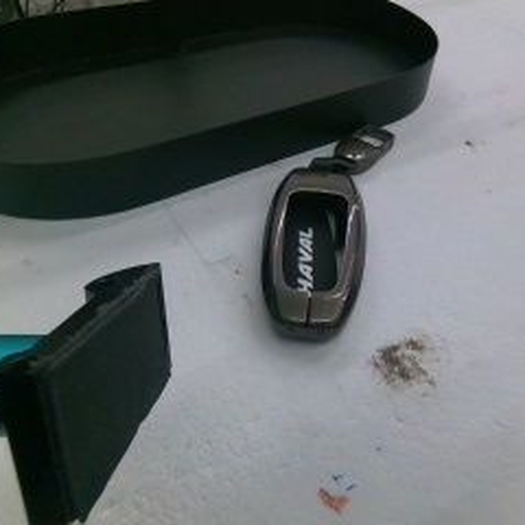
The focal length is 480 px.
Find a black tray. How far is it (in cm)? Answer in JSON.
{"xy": [82, 112], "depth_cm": 26.8}
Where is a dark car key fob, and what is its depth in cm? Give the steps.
Position in the image: (313, 230)
Endpoints: (270, 217), (364, 239)
Span in pixels = √((364 − 270)² + (239 − 217)²) = 97 px
Actual span ≈ 4.0 cm
Distance = focal length × actual span ÷ span in pixels = 480 × 4.0 ÷ 97 = 19.8 cm
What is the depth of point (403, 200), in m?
0.237
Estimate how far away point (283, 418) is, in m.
0.157
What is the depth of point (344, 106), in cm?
25.2
